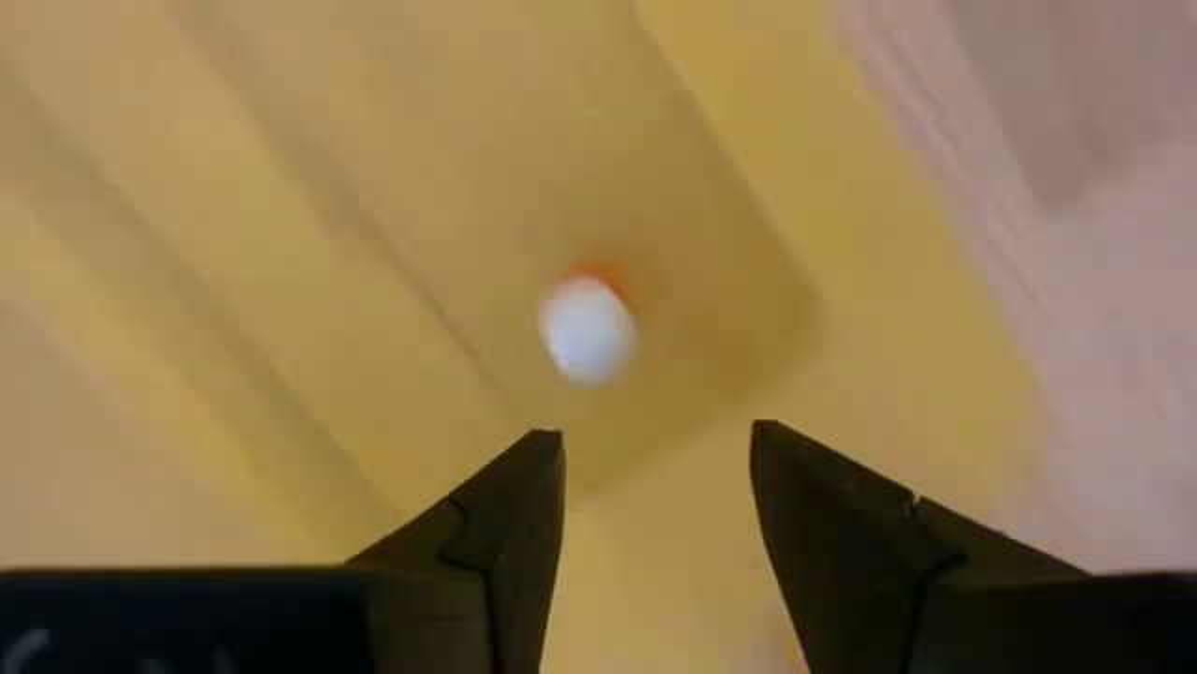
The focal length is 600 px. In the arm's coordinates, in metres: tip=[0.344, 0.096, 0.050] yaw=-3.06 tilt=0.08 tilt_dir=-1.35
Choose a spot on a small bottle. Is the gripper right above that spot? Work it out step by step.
Small bottle: at (588, 328)
Going straight down, the gripper lands at: (645, 356)
Error right in the image ≈ -0.014 m
Error up in the image ≈ 0.018 m
Image right, in the arm's axes = (cos(yaw), sin(yaw)) = (cos(-3.06), sin(-3.06)) = (-0.997, -0.082)
Image up, in the arm's axes = (-sin(yaw), cos(yaw)) = (0.082, -0.997)
Move = error right * image right + error up * image up = -0.014 * (-0.997, -0.082) + 0.018 * (0.082, -0.997) = (0.015, -0.017) m
New position = tip + move = (0.344, 0.096) + (0.015, -0.017) = (0.359, 0.079) m
Distance to move = sqrt(0.015^2 + (-0.017)^2) = 0.023 m
Lined up (within 0.02 m)? 0.023 >= 0.02, so no
